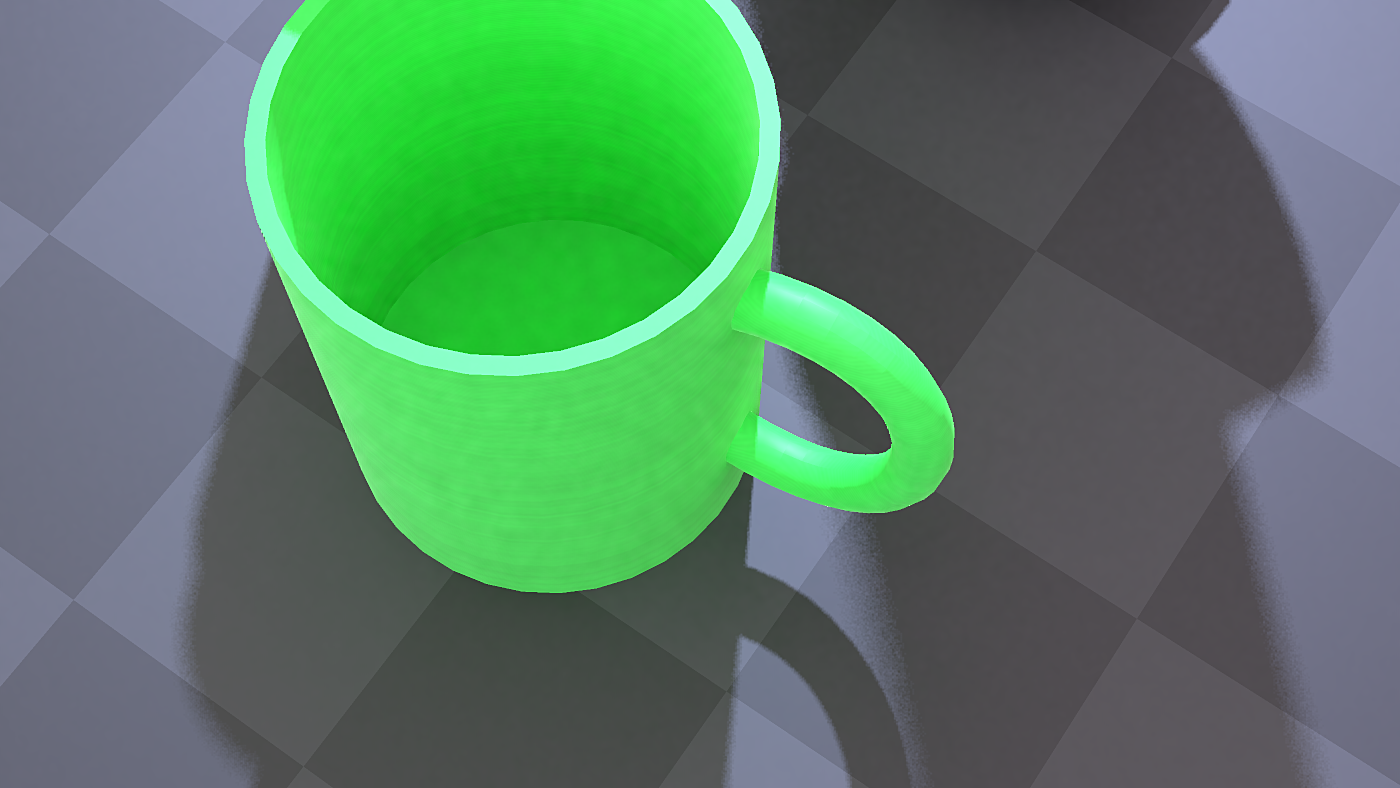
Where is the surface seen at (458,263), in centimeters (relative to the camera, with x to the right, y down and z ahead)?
(-4.7, -2.5, 39.7)

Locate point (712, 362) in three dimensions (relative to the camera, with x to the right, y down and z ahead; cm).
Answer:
(0.2, -0.5, 31.1)

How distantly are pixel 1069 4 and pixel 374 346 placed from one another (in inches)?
7.87

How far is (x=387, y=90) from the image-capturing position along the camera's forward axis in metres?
0.338

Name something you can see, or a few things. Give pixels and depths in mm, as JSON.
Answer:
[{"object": "mug", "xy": [552, 244], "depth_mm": 398}]

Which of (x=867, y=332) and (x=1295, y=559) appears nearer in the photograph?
(x=867, y=332)

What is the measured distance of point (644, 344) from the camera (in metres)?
0.286

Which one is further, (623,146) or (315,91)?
(623,146)

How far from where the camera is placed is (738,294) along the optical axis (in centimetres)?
30.1

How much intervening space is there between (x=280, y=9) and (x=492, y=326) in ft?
0.287

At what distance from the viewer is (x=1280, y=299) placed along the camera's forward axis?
1.308 ft

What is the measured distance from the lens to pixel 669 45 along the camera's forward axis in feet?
1.077

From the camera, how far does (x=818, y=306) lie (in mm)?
301

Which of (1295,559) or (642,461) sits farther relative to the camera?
(1295,559)

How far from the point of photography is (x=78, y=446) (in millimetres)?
386

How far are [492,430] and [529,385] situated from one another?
0.72 inches

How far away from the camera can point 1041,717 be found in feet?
1.202

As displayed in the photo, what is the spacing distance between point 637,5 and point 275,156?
62 mm
